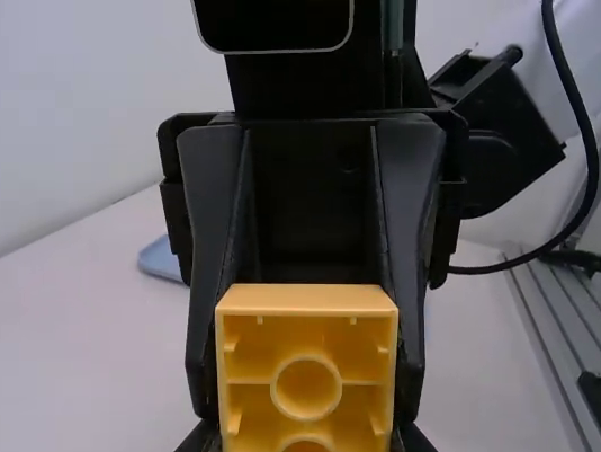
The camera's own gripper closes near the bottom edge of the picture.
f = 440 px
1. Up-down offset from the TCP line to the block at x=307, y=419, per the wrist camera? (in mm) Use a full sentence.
The up/down offset of the block at x=307, y=419 from the tool axis, in the gripper's frame, is 15 millimetres up.
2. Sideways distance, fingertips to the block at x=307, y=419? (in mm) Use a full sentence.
The left/right displacement of the block at x=307, y=419 relative to the tool tip is 1 millimetre right.
